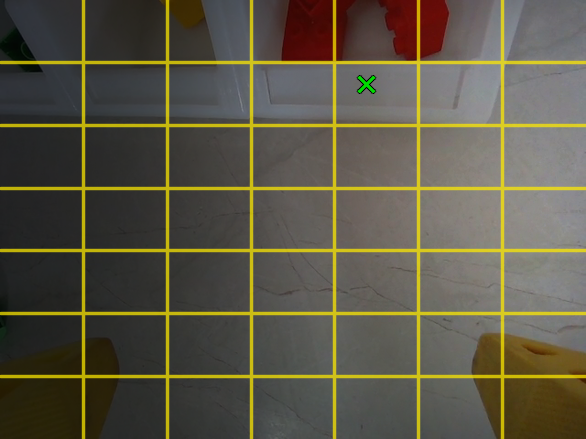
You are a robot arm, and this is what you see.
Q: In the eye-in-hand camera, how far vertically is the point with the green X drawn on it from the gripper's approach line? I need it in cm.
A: 5.6 up
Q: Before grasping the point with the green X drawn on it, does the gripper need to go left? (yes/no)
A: No
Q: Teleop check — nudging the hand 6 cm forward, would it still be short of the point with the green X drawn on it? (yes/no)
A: Yes
